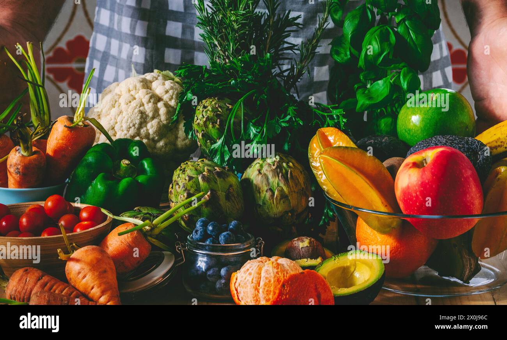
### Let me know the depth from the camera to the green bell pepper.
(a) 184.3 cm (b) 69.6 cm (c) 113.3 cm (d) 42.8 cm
b

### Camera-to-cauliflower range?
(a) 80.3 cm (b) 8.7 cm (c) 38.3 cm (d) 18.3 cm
a

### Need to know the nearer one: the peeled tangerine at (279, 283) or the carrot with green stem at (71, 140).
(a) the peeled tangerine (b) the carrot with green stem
a

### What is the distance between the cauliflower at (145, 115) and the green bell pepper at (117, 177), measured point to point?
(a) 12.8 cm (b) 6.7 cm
a

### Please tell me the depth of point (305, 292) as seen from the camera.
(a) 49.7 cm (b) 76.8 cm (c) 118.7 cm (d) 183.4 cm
a

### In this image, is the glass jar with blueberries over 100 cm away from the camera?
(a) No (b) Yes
a

